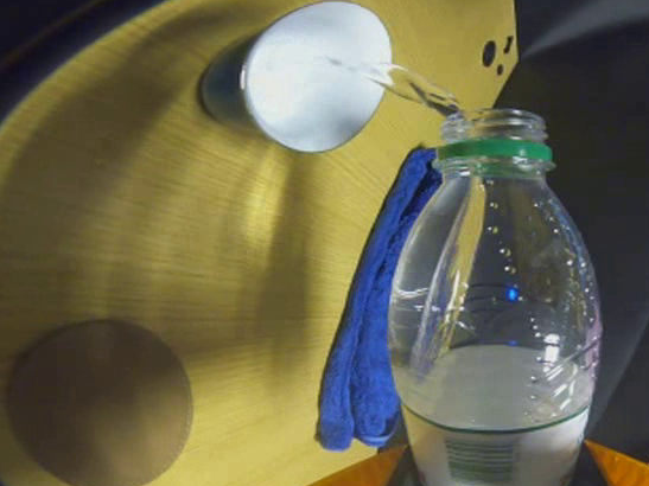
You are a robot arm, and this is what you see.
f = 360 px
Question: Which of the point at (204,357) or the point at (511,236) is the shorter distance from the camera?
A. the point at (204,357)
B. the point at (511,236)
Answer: B

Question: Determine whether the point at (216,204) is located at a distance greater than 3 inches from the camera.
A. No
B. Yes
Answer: B

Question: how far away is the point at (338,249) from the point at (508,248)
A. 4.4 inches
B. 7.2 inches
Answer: B

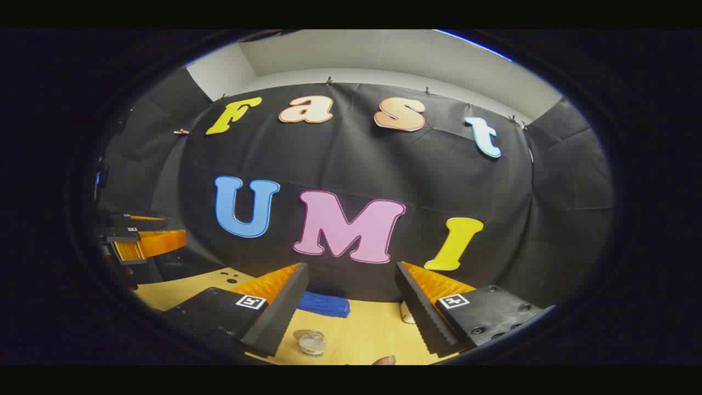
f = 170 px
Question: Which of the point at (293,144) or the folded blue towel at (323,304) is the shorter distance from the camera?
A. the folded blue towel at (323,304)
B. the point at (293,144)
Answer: B

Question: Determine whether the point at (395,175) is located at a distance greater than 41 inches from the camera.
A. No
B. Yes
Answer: A

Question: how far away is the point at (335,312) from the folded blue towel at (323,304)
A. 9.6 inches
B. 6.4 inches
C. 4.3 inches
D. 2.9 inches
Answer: D

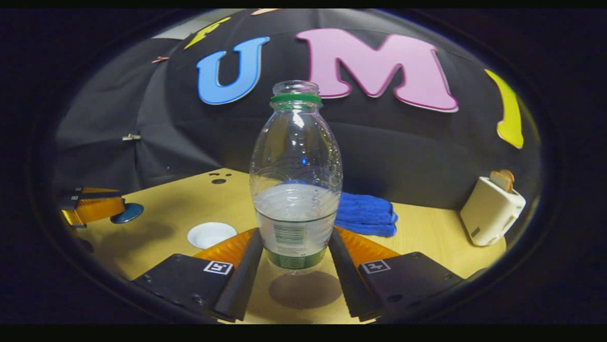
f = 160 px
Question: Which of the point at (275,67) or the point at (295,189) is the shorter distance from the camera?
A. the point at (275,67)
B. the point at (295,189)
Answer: B

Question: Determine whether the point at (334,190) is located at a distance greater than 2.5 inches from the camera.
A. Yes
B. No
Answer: A

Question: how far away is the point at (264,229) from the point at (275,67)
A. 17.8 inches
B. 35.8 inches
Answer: A

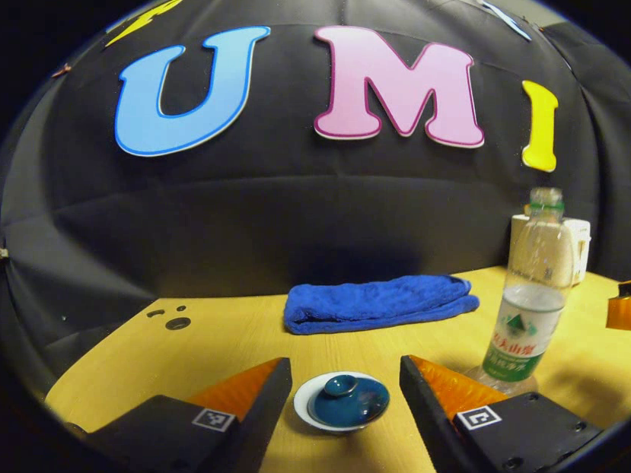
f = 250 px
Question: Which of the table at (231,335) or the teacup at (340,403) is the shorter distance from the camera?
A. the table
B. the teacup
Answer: B

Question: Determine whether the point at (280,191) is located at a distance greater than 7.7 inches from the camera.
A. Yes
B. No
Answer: A

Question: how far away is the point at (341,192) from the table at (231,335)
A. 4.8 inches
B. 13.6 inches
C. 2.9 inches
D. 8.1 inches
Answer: B

